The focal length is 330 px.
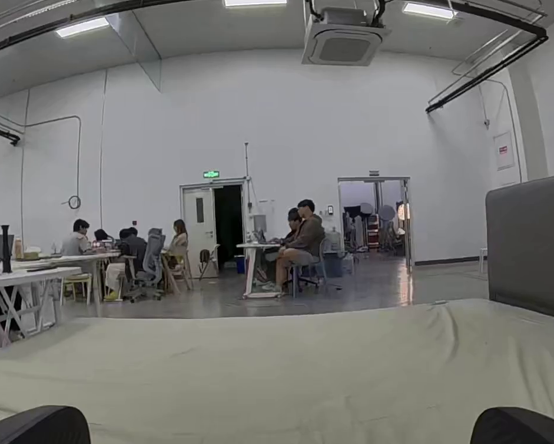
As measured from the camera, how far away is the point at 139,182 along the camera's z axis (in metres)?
7.217

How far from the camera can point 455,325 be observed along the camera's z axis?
3.332ft

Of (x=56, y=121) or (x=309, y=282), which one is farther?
(x=56, y=121)

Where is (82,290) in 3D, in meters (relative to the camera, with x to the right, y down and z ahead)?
(-3.009, 1.027, 4.556)

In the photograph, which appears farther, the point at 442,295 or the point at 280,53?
the point at 280,53

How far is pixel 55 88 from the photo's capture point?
23.845ft

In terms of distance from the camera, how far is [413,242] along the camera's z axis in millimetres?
7397

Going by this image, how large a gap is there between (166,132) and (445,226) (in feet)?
22.713

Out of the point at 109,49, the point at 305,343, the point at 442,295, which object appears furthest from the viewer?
the point at 109,49

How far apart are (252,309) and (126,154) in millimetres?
5308

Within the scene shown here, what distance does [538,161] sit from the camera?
6.202 m

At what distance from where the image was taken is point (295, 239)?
448.3 cm

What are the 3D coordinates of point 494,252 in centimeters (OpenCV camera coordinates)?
(100.2, 12.4, 133.2)

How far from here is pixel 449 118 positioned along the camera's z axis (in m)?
7.507

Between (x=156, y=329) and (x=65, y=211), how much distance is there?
295.84 inches

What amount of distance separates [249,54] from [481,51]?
5.796m

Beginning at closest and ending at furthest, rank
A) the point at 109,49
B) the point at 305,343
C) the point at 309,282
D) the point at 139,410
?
the point at 139,410 → the point at 305,343 → the point at 309,282 → the point at 109,49

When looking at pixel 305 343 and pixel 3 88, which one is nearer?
pixel 305 343

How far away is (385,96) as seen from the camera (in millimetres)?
7505

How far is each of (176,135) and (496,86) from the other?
789.1cm

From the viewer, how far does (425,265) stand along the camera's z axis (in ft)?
24.028

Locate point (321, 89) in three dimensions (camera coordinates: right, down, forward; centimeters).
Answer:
(103.2, -312.5, 748.4)

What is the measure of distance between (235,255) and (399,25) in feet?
20.912
